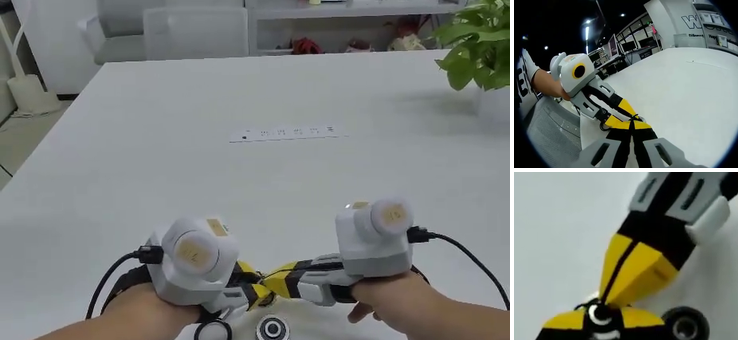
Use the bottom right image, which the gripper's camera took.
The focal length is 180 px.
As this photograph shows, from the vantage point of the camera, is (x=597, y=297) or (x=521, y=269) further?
(x=521, y=269)

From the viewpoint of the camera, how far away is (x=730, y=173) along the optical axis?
0.089 m

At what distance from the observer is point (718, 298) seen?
155 millimetres

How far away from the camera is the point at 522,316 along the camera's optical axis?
0.446 ft

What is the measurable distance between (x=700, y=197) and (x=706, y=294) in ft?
0.331

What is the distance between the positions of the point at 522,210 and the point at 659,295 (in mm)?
237

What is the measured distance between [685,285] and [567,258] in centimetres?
12.4

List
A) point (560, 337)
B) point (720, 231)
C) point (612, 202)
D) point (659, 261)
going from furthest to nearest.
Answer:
point (612, 202), point (720, 231), point (659, 261), point (560, 337)

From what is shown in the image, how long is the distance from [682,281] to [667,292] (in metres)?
0.019

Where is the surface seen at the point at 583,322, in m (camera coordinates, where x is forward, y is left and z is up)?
(0.096, 0.023, -0.039)

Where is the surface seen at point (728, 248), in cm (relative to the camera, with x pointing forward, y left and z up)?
(19.9, -12.8, 0.5)

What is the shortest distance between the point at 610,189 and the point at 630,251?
0.662 feet

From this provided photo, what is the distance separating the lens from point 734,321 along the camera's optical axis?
138 mm

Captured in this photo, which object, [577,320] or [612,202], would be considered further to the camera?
[612,202]

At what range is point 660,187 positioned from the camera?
127mm

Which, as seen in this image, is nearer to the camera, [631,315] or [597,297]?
[631,315]

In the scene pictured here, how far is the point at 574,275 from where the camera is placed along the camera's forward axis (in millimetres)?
171

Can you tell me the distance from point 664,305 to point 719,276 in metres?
0.070

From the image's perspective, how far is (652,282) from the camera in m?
0.107

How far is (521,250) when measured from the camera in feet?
0.621

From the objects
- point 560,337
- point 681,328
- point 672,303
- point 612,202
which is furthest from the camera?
point 612,202

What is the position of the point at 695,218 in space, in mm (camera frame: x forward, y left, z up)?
(93, -38, 19)

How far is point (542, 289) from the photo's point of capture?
0.517 feet
